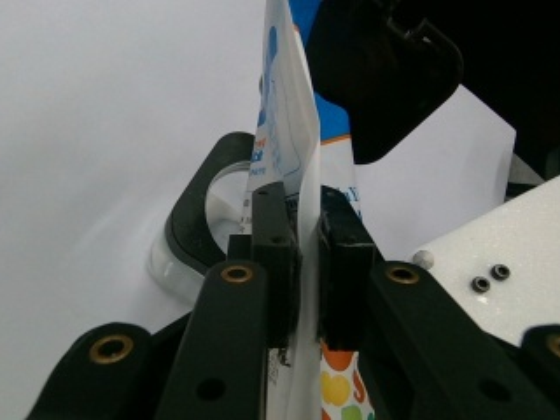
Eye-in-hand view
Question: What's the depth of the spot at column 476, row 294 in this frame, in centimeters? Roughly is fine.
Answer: ~10 centimeters

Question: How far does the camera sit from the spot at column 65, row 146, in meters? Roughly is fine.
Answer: ~0.23 meters

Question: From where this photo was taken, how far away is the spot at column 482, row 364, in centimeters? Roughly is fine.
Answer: ~5 centimeters

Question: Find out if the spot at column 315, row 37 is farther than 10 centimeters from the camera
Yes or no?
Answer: yes

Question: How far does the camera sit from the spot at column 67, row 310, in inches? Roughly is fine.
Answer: ~8 inches

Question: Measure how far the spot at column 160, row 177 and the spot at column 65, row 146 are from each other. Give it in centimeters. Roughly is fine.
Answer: ~6 centimeters

